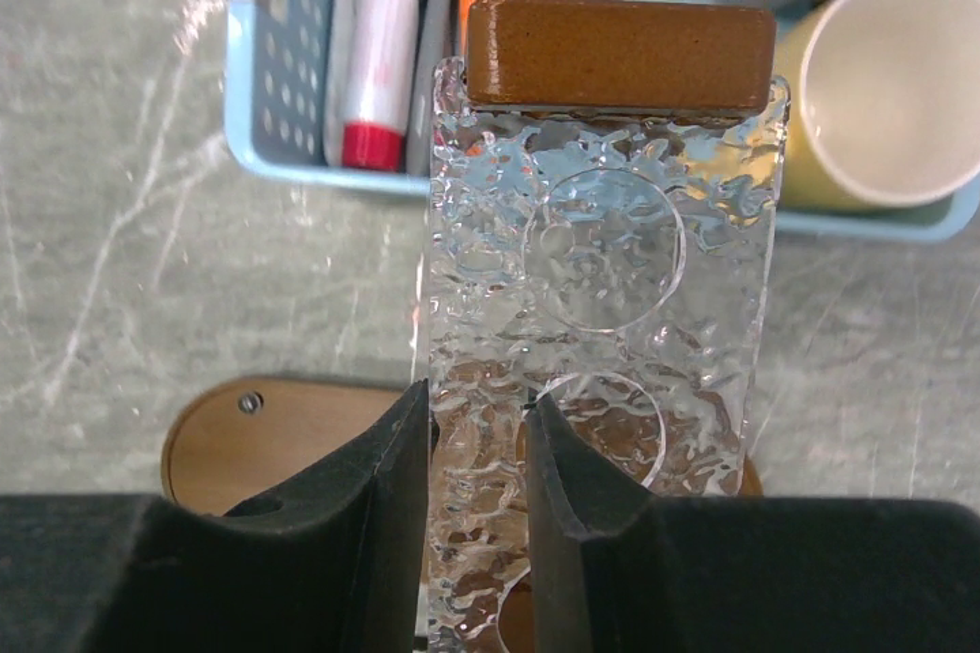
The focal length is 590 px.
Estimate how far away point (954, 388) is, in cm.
32.7
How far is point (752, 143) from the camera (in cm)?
12.3
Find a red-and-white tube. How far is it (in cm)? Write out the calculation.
Location: (377, 102)
Edges: (349, 79), (410, 86)
Apparent size = √((410 − 349)² + (86 − 79)²) = 61 px
Physical size ≈ 2.8 cm
Depth = focal length × physical size / apparent size = 590 × 2.8 / 61 = 27.1 cm
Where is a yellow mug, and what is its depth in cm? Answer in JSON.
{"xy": [897, 68], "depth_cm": 23.1}
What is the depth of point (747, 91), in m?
0.11
